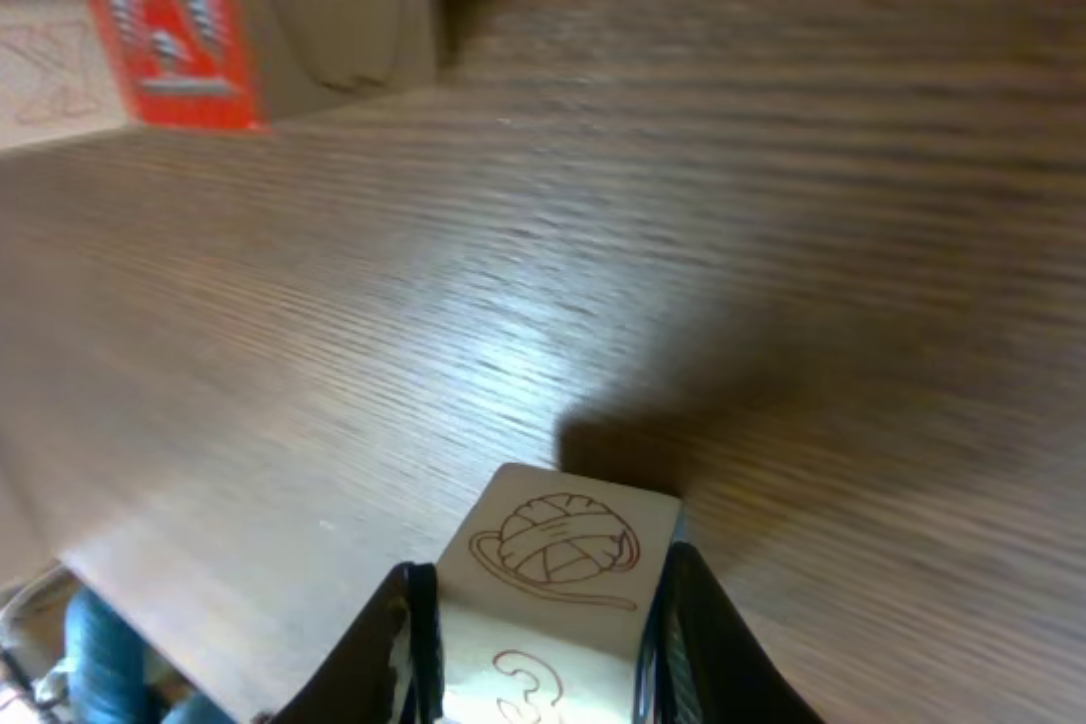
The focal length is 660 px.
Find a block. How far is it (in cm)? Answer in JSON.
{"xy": [232, 63], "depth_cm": 6.9}
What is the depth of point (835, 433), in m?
0.081
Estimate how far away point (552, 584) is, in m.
0.086
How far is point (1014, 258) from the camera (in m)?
0.062
